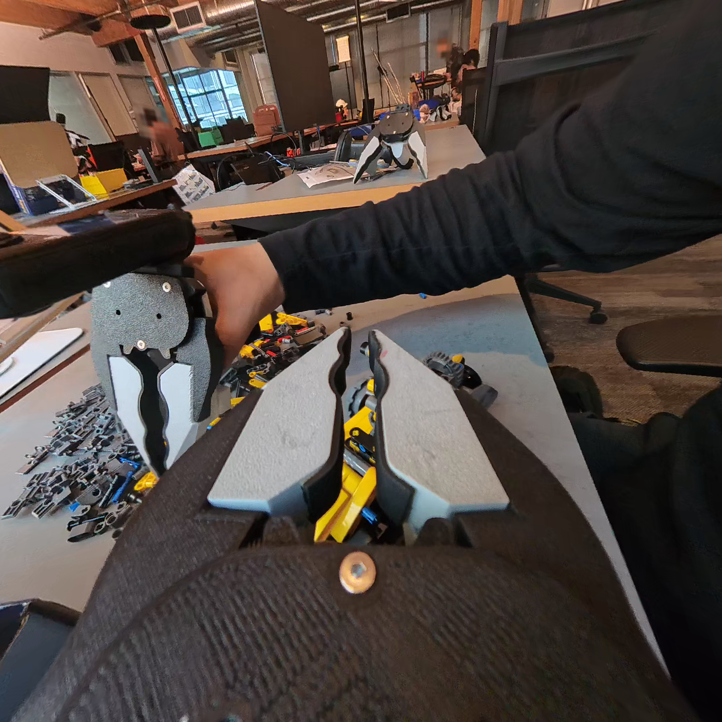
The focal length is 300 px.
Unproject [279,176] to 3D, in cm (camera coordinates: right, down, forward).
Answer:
(-28.9, -65.7, 107.9)

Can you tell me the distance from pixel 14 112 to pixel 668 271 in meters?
3.13

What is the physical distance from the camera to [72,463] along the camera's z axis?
26.6cm

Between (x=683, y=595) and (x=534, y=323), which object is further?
(x=534, y=323)

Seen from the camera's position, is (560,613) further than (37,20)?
No

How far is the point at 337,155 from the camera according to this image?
0.81 metres

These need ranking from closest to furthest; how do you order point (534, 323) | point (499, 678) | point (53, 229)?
point (499, 678)
point (53, 229)
point (534, 323)

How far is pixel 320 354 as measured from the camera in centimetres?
11.1

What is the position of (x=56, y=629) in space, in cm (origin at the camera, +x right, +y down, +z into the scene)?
(-14.2, 12.6, 14.2)

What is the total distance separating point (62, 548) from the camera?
211 mm

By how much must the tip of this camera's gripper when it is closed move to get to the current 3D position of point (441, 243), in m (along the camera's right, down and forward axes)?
(0.066, -0.082, 0.097)

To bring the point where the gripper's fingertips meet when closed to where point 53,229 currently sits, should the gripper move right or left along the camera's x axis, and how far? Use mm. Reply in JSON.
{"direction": "left", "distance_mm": 146}

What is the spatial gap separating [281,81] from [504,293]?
1.15 meters

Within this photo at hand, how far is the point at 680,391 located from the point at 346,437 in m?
1.36

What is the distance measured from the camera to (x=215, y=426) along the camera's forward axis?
8.3 cm

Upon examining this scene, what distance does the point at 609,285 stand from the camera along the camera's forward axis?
61.54 inches

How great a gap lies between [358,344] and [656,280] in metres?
1.96

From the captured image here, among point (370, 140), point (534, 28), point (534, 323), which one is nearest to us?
point (370, 140)

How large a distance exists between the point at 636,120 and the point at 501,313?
0.20m

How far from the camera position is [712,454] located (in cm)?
19.4

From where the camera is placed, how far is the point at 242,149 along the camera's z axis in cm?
270.3

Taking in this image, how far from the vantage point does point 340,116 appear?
4887mm

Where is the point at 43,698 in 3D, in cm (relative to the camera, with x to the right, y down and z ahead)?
(-4.3, 4.6, 4.1)

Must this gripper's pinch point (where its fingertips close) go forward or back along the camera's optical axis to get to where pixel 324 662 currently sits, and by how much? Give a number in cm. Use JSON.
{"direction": "back", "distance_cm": 11.1}

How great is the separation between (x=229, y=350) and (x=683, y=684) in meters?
0.34

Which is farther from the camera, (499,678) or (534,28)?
(534,28)

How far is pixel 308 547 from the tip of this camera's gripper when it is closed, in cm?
11.0
